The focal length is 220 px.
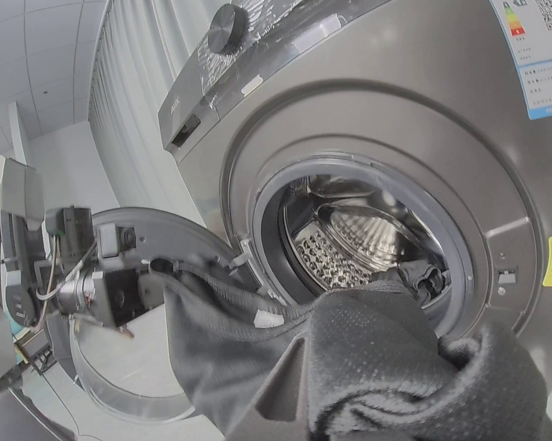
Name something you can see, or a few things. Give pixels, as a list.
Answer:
- cloth [383,369]

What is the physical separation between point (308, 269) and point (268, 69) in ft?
1.198

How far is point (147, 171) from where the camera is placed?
204.9cm

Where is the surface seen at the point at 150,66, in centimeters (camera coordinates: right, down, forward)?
(-92.0, -105.5, 128.4)

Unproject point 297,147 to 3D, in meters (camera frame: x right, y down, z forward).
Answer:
(0.023, -0.084, 0.246)

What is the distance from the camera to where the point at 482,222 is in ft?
0.469

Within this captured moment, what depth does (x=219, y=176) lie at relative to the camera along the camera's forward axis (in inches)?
14.08

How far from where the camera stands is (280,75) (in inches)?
7.90

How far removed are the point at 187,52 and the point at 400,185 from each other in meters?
1.305

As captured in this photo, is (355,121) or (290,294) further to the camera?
(290,294)

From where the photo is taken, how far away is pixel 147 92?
144.4cm

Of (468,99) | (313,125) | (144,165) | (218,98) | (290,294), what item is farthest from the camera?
(144,165)

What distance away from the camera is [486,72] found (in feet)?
0.299

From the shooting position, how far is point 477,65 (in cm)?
9.3

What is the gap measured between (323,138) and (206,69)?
191mm

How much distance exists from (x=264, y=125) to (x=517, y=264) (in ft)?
1.013

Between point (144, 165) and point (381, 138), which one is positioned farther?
point (144, 165)

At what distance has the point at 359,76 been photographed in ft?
0.511
